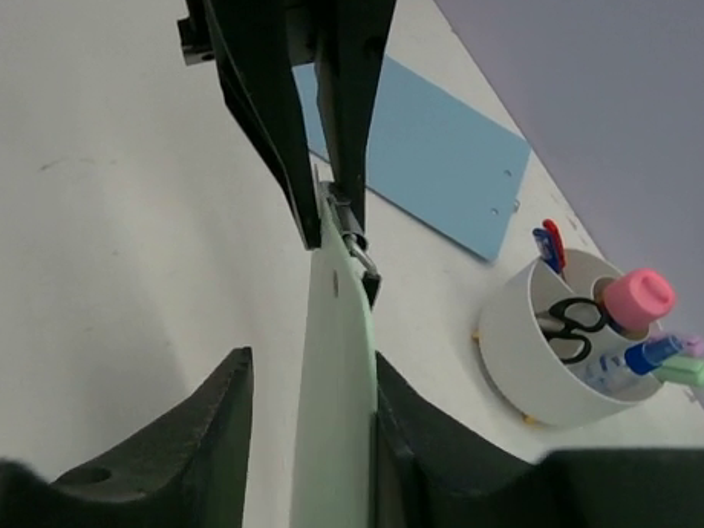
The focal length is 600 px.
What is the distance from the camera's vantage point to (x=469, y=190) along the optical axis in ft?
2.248

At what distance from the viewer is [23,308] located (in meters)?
0.414

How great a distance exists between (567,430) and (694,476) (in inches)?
23.15

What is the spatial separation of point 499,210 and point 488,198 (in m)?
0.018

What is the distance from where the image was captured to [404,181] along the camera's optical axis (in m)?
0.650

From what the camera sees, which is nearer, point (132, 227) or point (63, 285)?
point (63, 285)

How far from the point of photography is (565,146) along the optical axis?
75.5 cm

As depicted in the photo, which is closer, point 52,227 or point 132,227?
point 52,227

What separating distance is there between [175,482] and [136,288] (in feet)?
1.368

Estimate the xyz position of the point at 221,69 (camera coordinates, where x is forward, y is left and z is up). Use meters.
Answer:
(0.230, 0.051, 0.075)

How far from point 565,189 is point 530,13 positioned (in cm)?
22.2

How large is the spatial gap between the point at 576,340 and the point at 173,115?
1.345ft

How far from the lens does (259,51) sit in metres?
0.187

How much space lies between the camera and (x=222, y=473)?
88 mm

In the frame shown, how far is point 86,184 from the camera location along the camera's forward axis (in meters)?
0.487

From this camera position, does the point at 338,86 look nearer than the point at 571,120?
Yes

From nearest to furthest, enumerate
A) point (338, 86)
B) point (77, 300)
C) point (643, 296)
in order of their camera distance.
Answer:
point (338, 86), point (77, 300), point (643, 296)

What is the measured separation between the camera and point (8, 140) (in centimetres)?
47.8

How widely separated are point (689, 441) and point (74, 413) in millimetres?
598

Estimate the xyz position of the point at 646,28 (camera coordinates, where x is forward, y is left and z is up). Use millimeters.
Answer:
(656, -310, 249)

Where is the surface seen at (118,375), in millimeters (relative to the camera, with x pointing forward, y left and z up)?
(419, 167, -80)

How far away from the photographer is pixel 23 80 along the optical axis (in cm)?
51.3

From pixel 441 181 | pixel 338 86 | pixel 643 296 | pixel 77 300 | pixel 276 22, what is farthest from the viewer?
pixel 441 181
